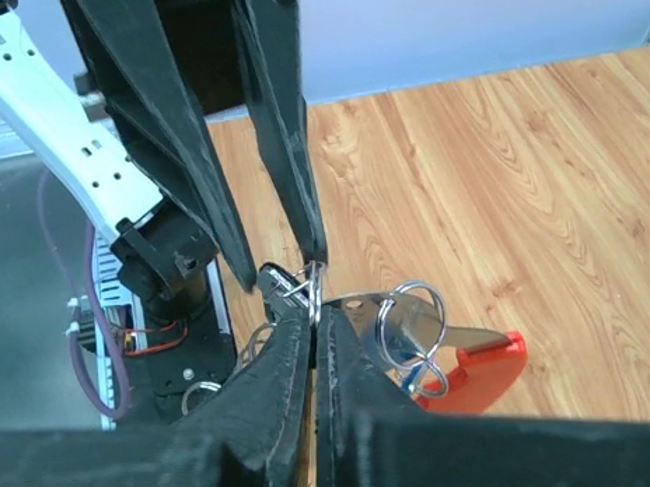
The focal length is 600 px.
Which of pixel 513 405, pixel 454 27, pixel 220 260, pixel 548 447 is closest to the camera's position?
pixel 548 447

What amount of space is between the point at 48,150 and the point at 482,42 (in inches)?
24.35

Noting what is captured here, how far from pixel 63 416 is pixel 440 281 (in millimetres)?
394

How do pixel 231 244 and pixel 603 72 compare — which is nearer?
pixel 231 244

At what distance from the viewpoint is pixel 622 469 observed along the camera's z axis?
0.107 ft

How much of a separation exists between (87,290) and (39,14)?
31.1cm

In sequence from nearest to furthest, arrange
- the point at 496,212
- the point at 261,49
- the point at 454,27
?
the point at 261,49
the point at 496,212
the point at 454,27

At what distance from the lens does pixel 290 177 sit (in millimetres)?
178

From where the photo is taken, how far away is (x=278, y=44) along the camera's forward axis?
0.170 m

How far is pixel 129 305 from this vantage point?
0.610 metres

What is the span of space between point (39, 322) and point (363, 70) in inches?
20.49

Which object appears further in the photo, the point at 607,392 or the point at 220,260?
the point at 220,260

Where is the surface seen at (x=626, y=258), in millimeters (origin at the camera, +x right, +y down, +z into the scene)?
(327, 16, 655)

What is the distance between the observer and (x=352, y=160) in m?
0.733

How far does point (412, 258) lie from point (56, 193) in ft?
1.361

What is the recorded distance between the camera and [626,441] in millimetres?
34

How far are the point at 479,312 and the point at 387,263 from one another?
108 mm

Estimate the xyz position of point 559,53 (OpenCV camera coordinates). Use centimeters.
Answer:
(34.9, -28.3, 90.2)

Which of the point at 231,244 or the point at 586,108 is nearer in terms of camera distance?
the point at 231,244

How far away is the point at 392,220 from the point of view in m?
0.680

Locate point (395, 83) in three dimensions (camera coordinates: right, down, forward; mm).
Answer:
(101, -229, 864)

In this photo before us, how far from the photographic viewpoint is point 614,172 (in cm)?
72.8

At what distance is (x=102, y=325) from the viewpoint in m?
0.588
